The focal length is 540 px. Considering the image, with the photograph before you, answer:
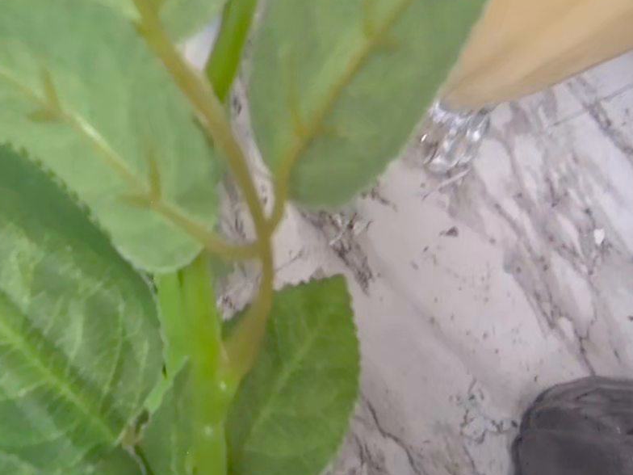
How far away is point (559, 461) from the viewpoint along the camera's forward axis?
0.995ft

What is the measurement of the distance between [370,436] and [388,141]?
251 mm

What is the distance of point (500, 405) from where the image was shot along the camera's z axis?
339 mm

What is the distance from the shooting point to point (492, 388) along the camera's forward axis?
340mm

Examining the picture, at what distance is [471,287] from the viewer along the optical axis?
0.356 metres

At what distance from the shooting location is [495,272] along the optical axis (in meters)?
0.367

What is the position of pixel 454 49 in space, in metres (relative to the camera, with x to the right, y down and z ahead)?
(0.015, -0.020, 0.067)

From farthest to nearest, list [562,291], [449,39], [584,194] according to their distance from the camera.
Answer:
[584,194] > [562,291] > [449,39]

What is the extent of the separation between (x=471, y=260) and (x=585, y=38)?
151 millimetres

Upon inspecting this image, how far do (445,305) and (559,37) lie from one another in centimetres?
15.1

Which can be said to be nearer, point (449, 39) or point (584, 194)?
point (449, 39)

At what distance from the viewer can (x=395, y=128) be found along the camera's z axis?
0.231ft

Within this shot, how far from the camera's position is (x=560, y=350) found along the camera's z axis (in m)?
0.371

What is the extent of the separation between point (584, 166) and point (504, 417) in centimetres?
19.0

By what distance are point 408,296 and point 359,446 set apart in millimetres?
86

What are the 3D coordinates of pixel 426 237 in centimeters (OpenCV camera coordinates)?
(6.3, 0.0, 35.2)

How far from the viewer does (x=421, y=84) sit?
2.69 inches

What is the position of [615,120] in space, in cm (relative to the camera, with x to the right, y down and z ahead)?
(21.8, -8.3, 46.4)

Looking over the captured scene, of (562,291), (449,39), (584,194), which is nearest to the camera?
(449,39)

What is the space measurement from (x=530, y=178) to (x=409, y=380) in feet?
0.554

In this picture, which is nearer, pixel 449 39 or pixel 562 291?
pixel 449 39

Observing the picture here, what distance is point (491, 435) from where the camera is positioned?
1.083ft
